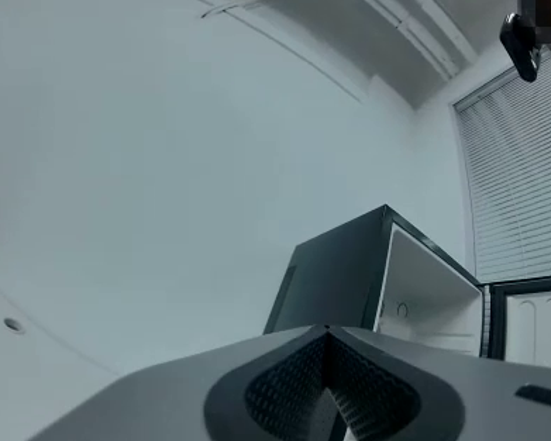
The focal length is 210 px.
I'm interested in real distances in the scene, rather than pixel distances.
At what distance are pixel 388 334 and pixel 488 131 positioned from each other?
978 mm

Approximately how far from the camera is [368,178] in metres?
0.81

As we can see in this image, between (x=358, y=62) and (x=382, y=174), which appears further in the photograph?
(x=358, y=62)

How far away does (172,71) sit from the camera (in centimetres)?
67.1

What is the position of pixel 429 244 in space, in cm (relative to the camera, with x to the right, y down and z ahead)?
(27.2, 4.4, 31.5)

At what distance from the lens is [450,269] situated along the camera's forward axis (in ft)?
1.07

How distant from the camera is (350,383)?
0.08 meters

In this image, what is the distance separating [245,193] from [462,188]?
815 mm

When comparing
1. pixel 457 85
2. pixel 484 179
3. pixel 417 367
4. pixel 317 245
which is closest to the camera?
pixel 417 367

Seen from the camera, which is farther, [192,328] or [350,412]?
[192,328]

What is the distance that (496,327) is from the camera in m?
0.28

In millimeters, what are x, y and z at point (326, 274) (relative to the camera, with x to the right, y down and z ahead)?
(89, 97, 366)

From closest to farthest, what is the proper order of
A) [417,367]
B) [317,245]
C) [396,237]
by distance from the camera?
[417,367], [396,237], [317,245]

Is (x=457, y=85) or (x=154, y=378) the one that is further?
(x=457, y=85)

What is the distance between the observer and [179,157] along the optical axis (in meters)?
0.59

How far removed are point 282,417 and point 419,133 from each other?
147.5 cm

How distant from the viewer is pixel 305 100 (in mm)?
839

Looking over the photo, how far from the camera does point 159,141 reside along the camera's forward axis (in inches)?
23.16

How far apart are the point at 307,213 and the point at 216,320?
40.1 cm

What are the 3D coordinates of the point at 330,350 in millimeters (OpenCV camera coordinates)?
(25, 65, 94)

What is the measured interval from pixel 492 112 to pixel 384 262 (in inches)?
43.13

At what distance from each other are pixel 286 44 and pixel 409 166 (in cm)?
92.5

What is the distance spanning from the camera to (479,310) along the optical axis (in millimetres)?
340
